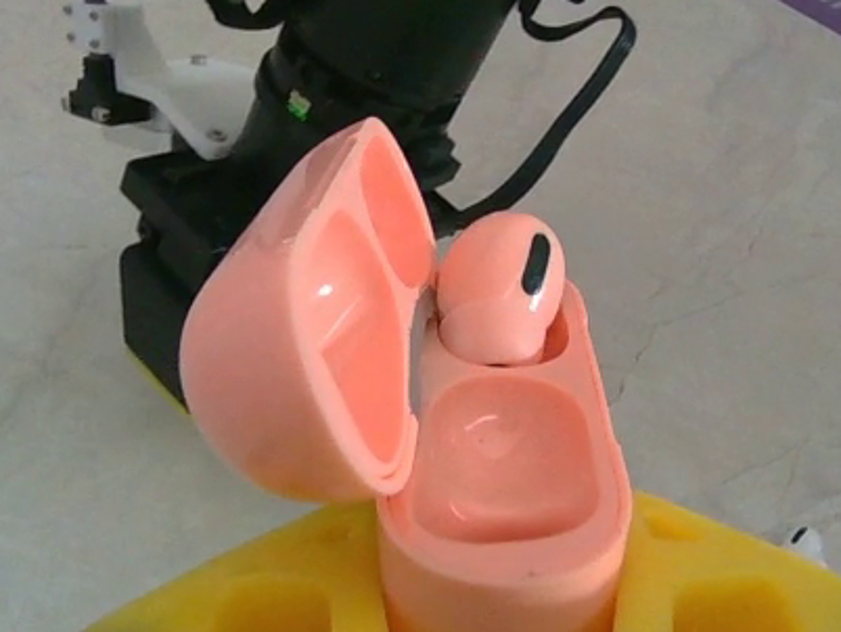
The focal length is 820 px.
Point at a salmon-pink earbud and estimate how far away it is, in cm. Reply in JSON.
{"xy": [501, 273], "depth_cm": 9.2}
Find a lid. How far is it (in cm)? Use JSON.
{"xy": [302, 323], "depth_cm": 5.6}
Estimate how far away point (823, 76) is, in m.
0.63
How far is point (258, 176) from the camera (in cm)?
24.7
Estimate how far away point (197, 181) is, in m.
0.25
